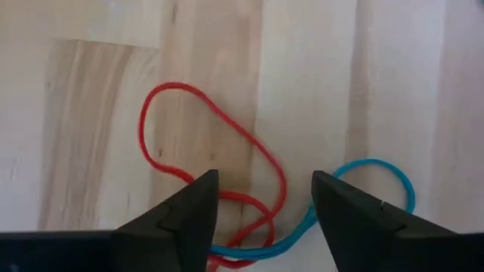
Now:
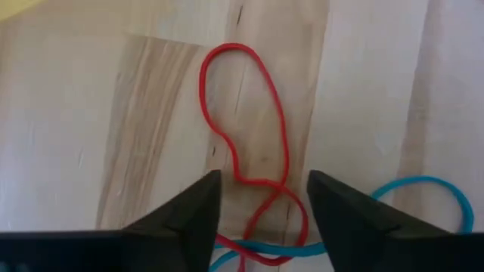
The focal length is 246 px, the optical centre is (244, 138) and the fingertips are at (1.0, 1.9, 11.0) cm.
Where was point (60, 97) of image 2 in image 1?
out of view
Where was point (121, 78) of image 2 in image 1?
[51, 86]
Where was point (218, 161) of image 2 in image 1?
[166, 162]
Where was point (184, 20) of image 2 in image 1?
[115, 21]
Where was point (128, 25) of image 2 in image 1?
[54, 28]
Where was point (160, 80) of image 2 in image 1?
[96, 85]
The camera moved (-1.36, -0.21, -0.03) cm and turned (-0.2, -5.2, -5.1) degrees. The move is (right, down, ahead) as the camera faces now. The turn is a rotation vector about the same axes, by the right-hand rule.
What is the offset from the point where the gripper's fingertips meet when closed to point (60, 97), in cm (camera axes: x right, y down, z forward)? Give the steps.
Same point in image 1: out of view, so can't triangulate
Estimated depth: about 10.5 cm
Right of the camera: about -8.0 cm
Down from the camera: about -1.8 cm
Offset = (right, down, depth) - fingertips = (-8.0, -1.8, 10.5) - (1.0, 1.9, 11.0) = (-9.0, -3.7, -0.5) cm
If I closed now, would that point be between the fingertips? no
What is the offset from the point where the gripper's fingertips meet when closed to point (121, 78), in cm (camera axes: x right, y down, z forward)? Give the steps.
Same point in image 1: (51, 86)
Lens distortion: small
Corrected for the turn = (51, 86) rotated by (0.2, 5.2, 5.1) degrees = (90, 73)
Parallax in x = 90 - 121 = -31 px
Pixels from centre = 90 - 244 = -154 px
Depth = (focal length * move right - pixels from centre * move ahead) / parallax = (246 * (-1.36) - (-154) * (-0.03)) / (-31) = (-334.56 - 4.62) / (-31) = -339.18 / (-31) = 10.9 cm
Right of the camera = (x - centre x) * depth / focal length = (121 - 244) * 10.9 / 246 = -5.5 cm
Down from the camera = (y - centre y) * depth / focal length = (78 - 138) * 10.9 / 246 = -2.7 cm
Offset = (right, down, depth) - fingertips = (-5.5, -2.7, 10.9) - (1.0, 1.9, 11.0) = (-6.5, -4.6, -0.1) cm
If I closed now, would that point be between the fingertips? no
